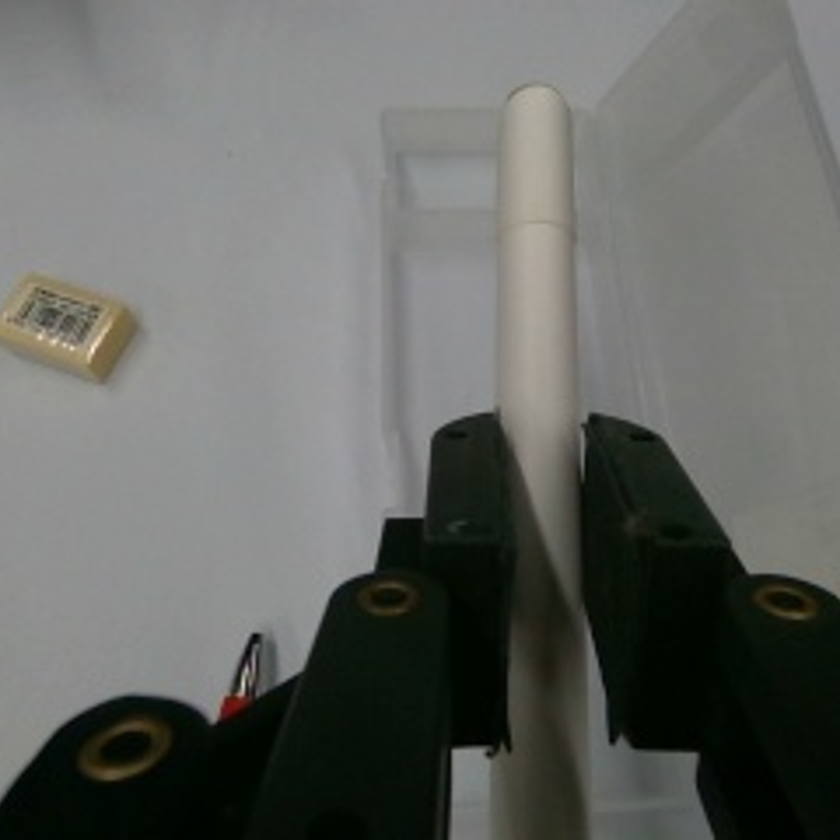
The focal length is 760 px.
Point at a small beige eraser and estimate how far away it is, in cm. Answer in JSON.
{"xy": [61, 323], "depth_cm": 22.1}
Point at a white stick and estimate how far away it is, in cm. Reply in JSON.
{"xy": [540, 775], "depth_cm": 8.2}
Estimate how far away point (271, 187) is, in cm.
26.1
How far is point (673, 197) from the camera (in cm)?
22.2
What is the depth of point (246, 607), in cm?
20.4
